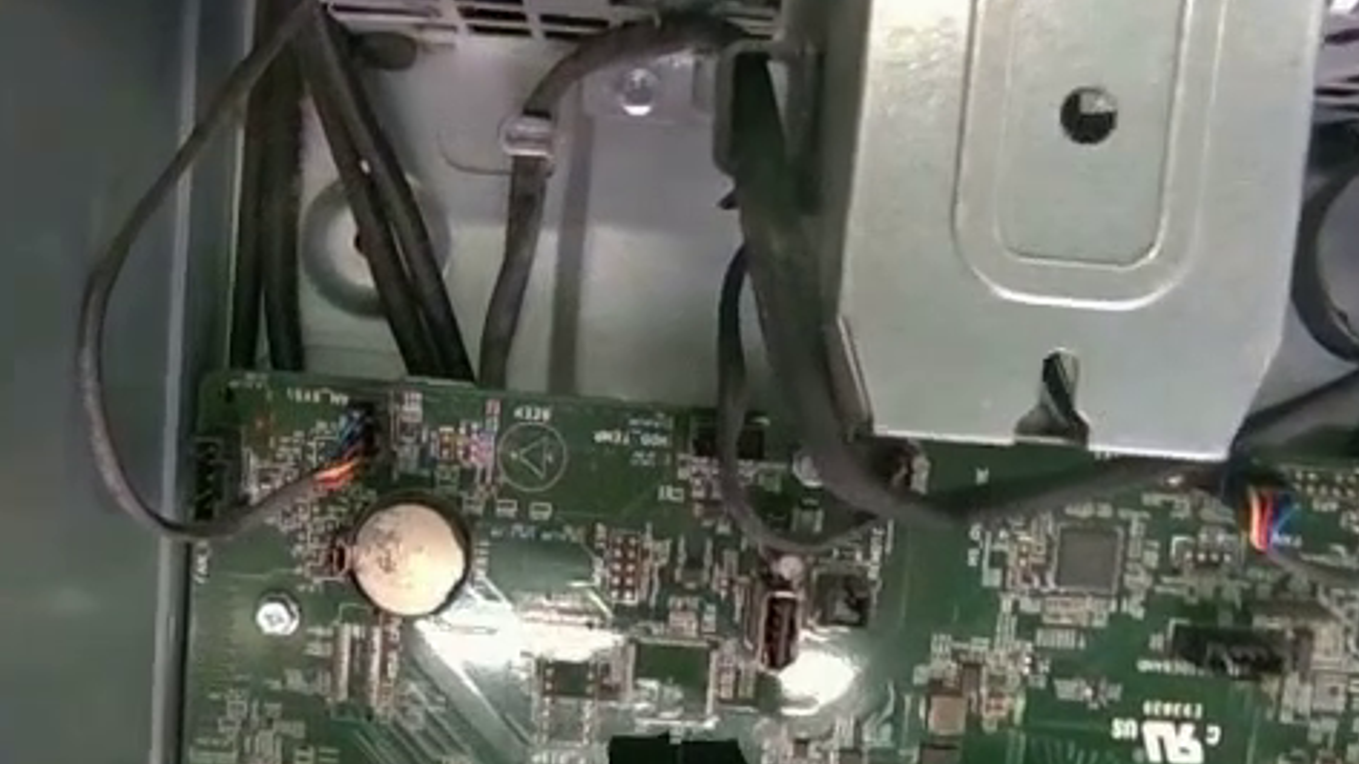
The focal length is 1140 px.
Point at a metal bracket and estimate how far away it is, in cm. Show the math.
Pixel: (1067, 78)
Edges: (829, 22), (1311, 60)
Size in the image = √((1311 − 829)² + (60 − 22)²) = 483 px
Real size ≈ 5.1 cm
Distance = focal length × real size ÷ size in the image = 1140 × 5.1 ÷ 483 = 12.0 cm
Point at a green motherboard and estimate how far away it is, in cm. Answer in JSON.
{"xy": [1093, 696], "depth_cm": 21.1}
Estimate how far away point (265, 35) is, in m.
0.18
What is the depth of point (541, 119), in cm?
21.0
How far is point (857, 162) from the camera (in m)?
0.12
